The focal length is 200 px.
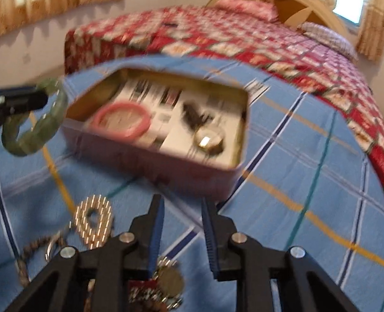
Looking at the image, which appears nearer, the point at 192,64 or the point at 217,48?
the point at 192,64

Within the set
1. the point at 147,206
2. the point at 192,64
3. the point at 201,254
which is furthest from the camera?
the point at 192,64

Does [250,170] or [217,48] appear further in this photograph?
[217,48]

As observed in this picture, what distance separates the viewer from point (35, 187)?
0.521 feet

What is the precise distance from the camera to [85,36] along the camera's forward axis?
27.65 inches

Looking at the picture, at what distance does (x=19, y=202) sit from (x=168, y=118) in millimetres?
213

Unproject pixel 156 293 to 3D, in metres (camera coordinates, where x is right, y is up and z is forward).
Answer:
(-0.022, -0.093, 0.106)

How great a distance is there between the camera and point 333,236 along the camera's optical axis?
0.500ft

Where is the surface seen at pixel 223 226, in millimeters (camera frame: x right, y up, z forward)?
(15, -34, 89)

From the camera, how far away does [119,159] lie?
18.0 centimetres

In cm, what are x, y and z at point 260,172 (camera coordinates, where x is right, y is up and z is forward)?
(7.6, -1.9, 20.8)

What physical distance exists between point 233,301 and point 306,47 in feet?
4.17

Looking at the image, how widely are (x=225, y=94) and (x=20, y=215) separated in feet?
0.97

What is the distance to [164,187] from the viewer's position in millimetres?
186

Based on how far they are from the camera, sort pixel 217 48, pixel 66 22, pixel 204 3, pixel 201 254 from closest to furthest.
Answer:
pixel 201 254
pixel 217 48
pixel 66 22
pixel 204 3

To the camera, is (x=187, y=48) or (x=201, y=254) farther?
(x=187, y=48)

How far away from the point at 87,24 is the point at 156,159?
1.14m

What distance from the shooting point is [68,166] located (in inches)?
7.42

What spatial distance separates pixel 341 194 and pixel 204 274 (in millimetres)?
188

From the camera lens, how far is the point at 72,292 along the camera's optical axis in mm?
48

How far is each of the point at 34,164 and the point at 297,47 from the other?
1.13 meters

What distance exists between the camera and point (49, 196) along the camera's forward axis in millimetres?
158

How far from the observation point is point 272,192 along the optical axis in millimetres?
191
